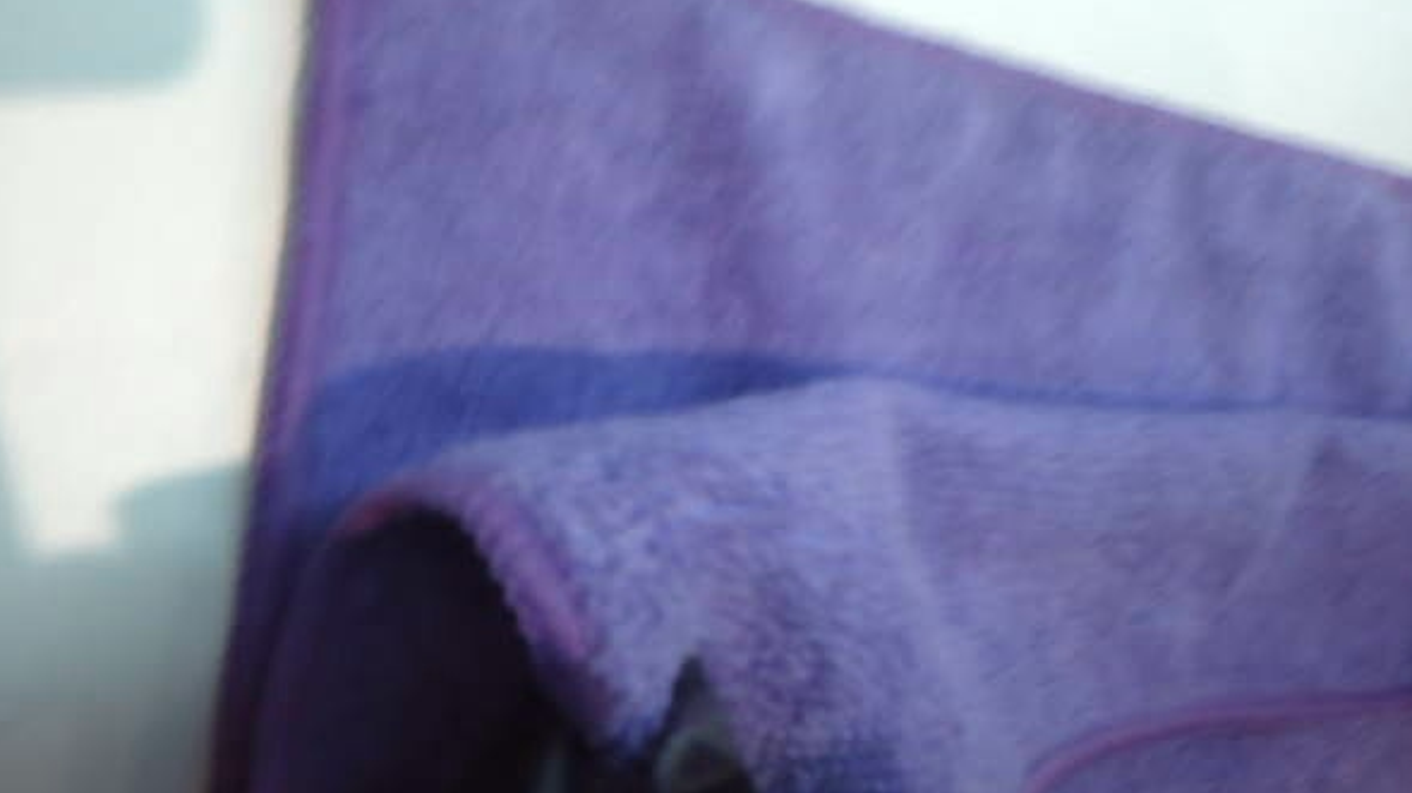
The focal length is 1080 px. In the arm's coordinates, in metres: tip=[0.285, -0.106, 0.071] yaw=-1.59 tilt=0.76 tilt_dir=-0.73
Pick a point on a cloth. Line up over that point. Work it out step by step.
Cloth: pixel (979, 410)
Going straight down, the gripper lands at: (623, 699)
Offset right in the picture ≈ 0.078 m
Offset up in the picture ≈ 0.020 m
Picture right, in the arm's axes = (cos(yaw), sin(yaw)) = (cos(-1.59), sin(-1.59)) = (-0.019, -1.000)
Picture up, in the arm's axes = (-sin(yaw), cos(yaw)) = (1.000, -0.019)
Move = offset right × picture right + offset up × picture up = 0.078 × (-0.019, -1.000) + 0.020 × (1.000, -0.019) = (0.019, -0.078) m
Goal = tip + move = (0.285, -0.106) + (0.019, -0.078) = (0.304, -0.184) m
Length of the move = √(0.019² + (-0.078)²) = 0.080 m
Lined up to begin with (within 0.02 m)? 0.080 ≥ 0.02, so no
